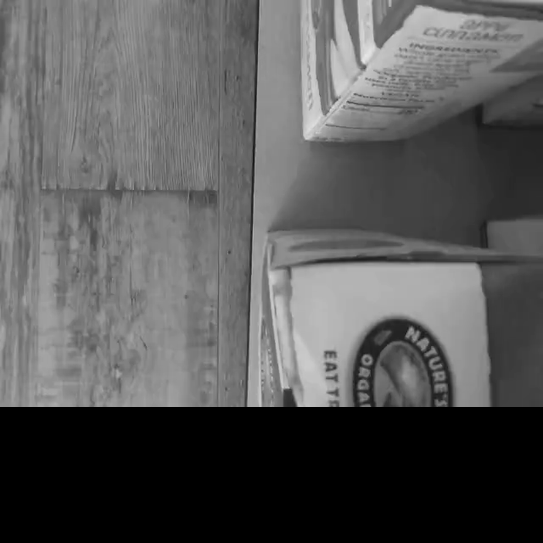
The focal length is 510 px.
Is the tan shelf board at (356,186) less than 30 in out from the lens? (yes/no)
yes

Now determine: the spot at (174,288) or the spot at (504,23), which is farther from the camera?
The spot at (174,288) is further.

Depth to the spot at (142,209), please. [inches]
The depth is 15.4 in.

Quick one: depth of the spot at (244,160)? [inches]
I'd say 15.6 in.

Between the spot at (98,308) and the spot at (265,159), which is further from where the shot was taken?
It would be the spot at (98,308).

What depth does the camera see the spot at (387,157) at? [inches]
The depth is 12.5 in.

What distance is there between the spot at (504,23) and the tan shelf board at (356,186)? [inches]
Roughly 7.6 in.

